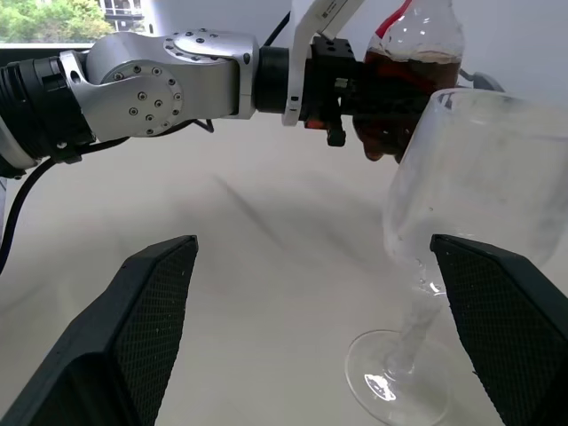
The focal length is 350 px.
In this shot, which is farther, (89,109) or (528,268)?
(89,109)

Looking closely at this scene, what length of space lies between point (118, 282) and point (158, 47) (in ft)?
0.658

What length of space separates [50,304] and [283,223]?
209mm

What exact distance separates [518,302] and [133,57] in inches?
8.83

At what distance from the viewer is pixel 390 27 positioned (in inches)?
8.63

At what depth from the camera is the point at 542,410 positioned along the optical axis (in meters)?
0.063

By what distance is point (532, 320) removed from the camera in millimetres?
65

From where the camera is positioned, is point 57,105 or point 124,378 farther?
point 57,105

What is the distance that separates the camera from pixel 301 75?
0.237 meters

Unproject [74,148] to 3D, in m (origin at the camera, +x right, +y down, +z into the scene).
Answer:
(-0.138, -0.044, 0.232)

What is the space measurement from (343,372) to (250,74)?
208mm

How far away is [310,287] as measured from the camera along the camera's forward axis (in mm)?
285

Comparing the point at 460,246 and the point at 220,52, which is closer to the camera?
the point at 460,246

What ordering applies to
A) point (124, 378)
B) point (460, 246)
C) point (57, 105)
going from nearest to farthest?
point (124, 378) → point (460, 246) → point (57, 105)

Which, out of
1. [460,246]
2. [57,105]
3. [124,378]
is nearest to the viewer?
[124,378]

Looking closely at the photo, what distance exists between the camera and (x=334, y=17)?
0.692ft

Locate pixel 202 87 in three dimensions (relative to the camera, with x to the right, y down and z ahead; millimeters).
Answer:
(-53, -86, 234)

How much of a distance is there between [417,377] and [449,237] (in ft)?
0.543

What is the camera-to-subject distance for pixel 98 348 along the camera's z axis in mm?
57

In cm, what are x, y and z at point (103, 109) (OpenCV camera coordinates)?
(-11.2, -6.6, 21.9)

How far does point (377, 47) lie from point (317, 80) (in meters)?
0.044

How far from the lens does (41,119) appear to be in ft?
0.693

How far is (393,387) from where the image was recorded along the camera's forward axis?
0.722 feet
